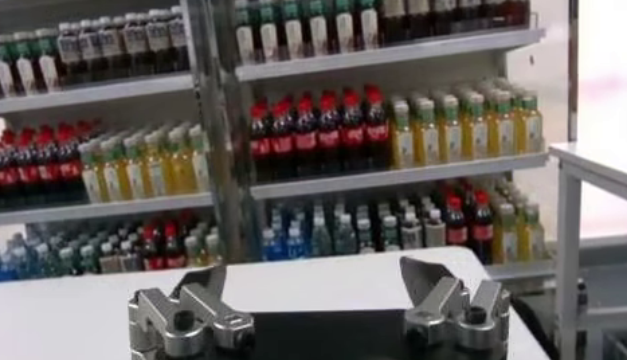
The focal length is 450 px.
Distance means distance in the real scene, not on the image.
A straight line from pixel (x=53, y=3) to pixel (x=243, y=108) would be 2.6 feet long.
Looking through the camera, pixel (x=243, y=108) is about 4.6 feet away.
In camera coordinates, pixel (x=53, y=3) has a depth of 4.9 feet.
